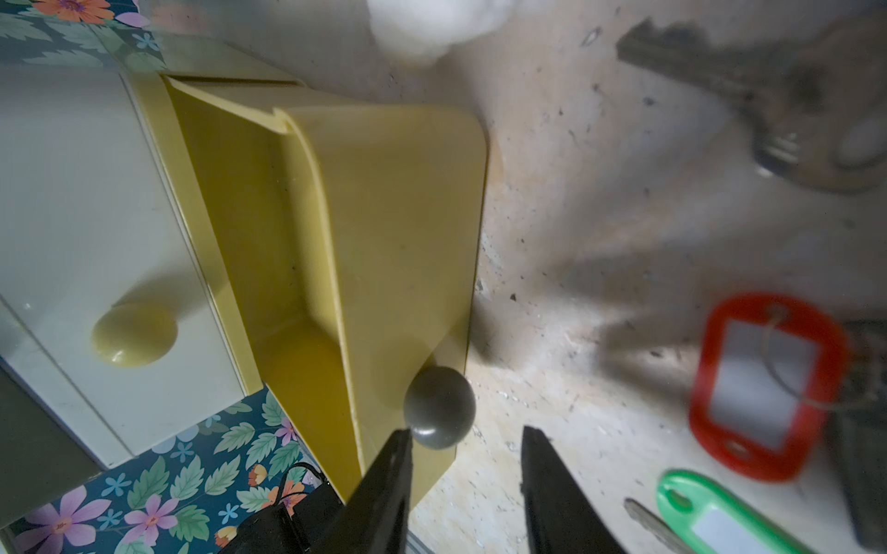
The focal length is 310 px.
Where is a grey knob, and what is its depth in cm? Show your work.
Position in the image: (439, 402)
Endpoints: (404, 408), (475, 408)
Size in the image = 475 - 404 = 71 px
Actual size ≈ 2.7 cm
Depth = focal length · actual size / size in the image = 310 · 2.7 / 71 = 11.8 cm
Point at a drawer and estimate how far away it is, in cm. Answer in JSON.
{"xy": [94, 245], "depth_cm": 13.3}
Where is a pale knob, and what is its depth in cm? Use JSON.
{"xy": [136, 331], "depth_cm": 14.3}
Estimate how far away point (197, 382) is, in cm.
19.4
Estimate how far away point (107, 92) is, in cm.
11.9
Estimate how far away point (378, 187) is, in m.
0.077
